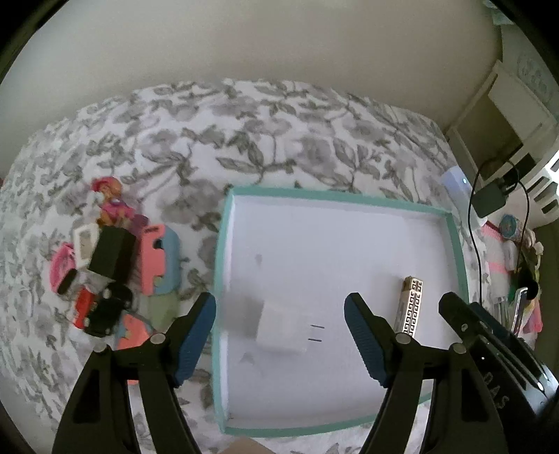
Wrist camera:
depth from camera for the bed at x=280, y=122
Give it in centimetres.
About 28 cm
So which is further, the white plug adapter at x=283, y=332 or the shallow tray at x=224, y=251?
The shallow tray
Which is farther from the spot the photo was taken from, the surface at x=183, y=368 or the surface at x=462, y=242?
The surface at x=462, y=242
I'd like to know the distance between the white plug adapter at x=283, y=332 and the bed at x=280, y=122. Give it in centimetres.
About 27 cm
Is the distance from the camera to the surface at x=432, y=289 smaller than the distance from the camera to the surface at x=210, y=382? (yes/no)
No
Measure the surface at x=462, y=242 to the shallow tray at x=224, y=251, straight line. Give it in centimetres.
About 35 cm
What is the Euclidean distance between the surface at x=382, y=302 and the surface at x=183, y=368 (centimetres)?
About 20 cm
